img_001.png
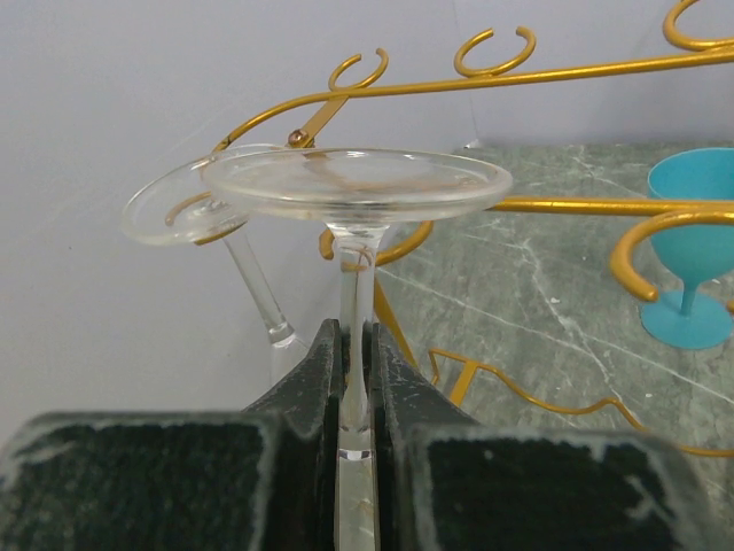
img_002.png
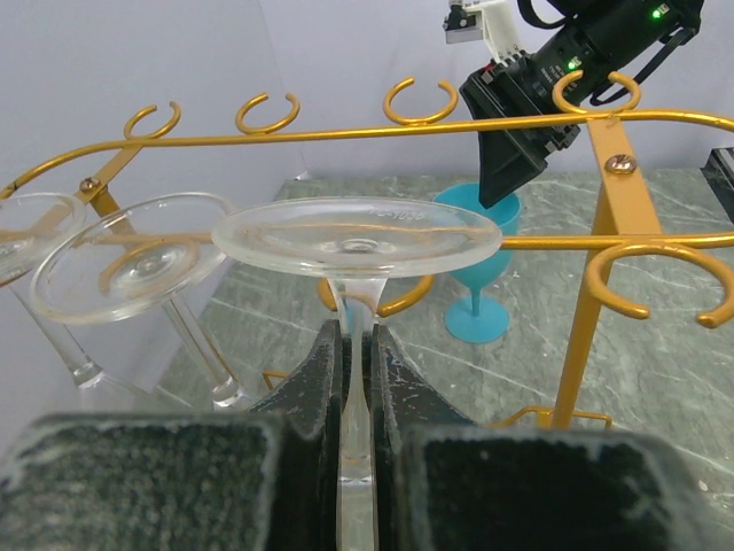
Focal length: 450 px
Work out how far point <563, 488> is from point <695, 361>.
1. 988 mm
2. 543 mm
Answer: 2
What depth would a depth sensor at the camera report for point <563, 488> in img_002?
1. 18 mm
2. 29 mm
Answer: 2
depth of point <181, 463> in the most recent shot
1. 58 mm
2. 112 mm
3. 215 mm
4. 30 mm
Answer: 4
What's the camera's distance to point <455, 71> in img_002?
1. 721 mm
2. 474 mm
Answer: 1
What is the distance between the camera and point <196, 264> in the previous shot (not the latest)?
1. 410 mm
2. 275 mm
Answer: 1
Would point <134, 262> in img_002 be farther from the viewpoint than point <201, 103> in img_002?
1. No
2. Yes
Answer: 1
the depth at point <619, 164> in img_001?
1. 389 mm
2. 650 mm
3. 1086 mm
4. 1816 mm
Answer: 2
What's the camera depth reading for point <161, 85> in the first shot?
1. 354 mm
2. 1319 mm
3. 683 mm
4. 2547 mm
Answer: 1
